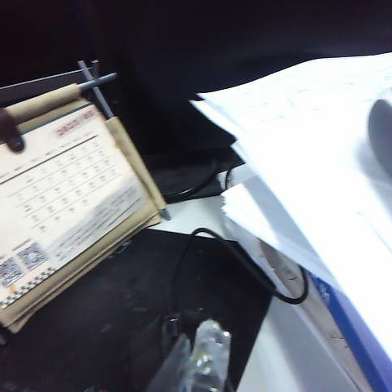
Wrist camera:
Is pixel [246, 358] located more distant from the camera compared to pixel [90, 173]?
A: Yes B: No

B

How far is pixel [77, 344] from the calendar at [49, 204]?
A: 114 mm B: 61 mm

A

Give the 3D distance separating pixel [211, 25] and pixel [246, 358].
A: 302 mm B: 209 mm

A

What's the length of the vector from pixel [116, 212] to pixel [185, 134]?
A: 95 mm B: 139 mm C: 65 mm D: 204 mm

B

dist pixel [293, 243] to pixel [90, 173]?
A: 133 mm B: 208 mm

B

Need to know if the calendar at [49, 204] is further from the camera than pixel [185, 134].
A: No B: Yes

A

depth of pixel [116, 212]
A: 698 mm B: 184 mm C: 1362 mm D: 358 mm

D

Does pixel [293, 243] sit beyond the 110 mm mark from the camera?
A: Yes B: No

A

